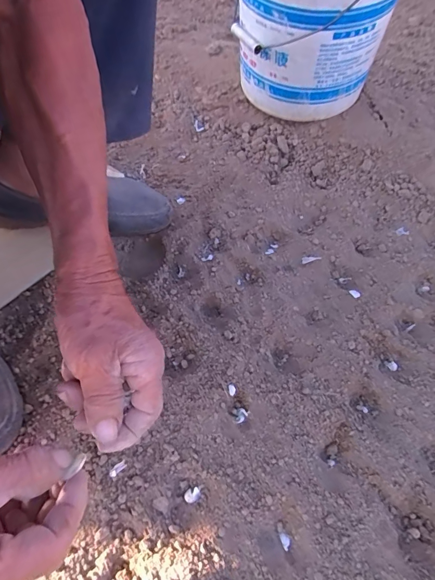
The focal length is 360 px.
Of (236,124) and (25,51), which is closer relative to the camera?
(25,51)

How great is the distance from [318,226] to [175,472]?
0.413 m

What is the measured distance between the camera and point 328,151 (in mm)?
616

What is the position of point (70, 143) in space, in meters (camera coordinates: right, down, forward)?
(-0.108, -0.107, 0.265)

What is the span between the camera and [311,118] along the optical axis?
61.5 centimetres

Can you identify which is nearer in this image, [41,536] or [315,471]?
[41,536]

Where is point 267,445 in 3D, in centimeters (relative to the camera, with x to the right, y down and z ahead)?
(5.0, 15.8, 36.6)

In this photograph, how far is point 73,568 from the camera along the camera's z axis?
29.5cm

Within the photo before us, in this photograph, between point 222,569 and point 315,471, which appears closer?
point 222,569

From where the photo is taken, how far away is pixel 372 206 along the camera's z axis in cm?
59.1

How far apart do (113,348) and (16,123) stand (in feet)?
0.619

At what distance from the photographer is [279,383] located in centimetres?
41.0

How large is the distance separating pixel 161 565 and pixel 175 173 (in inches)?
20.80

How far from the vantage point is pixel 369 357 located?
1.445 ft

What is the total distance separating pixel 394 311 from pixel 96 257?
39.1 centimetres

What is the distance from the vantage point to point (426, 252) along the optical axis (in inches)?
21.36

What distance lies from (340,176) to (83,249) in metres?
0.483

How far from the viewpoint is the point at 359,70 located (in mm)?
559

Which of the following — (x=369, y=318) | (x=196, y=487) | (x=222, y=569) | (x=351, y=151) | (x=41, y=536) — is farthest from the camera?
(x=351, y=151)

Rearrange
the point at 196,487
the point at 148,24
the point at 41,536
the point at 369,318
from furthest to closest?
the point at 369,318 > the point at 148,24 > the point at 196,487 > the point at 41,536

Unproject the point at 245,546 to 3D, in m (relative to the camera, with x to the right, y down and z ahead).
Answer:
(0.024, 0.225, 0.317)

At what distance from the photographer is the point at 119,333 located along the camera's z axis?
26.0 centimetres

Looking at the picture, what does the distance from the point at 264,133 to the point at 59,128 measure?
1.505ft
